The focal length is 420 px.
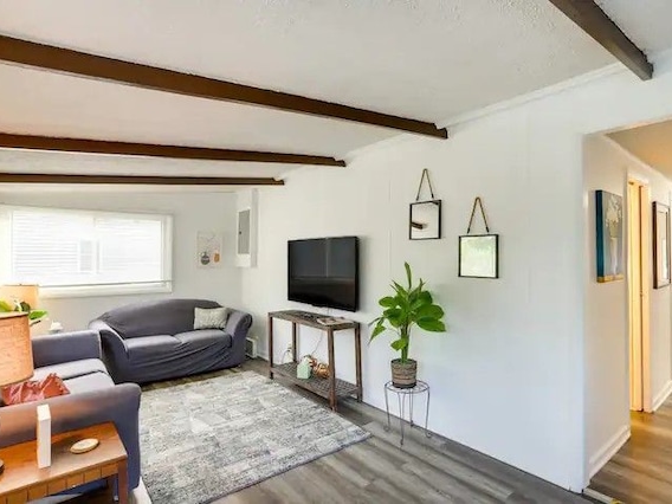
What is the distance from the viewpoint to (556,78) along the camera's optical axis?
7.79ft

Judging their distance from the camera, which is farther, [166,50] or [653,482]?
[653,482]

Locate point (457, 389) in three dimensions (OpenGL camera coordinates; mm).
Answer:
(926, -1051, -3155)

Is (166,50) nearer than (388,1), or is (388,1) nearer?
(388,1)

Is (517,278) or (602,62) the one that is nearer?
(602,62)

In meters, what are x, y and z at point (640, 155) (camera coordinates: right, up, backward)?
(2.54, 0.80, -3.41)

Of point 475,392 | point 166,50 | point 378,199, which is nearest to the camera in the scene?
point 166,50

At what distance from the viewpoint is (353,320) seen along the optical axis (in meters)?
4.13

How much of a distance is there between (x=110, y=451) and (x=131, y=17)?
188cm

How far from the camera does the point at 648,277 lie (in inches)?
151

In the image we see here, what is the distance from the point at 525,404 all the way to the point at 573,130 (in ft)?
5.80

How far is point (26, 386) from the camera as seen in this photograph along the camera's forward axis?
2558 millimetres

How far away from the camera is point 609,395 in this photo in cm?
286

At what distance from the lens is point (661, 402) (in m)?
3.99

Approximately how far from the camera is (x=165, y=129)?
9.55 ft

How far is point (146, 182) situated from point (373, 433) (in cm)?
342

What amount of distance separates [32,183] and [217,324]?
2531 millimetres

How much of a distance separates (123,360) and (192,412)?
124cm

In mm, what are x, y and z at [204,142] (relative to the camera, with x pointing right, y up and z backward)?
(-1033, 859, -3295)

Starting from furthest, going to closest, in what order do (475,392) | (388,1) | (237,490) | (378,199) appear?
(378,199), (475,392), (237,490), (388,1)

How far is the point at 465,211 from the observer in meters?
3.11

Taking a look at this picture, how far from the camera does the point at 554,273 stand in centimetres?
258

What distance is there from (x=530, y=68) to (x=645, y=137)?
4.59 feet
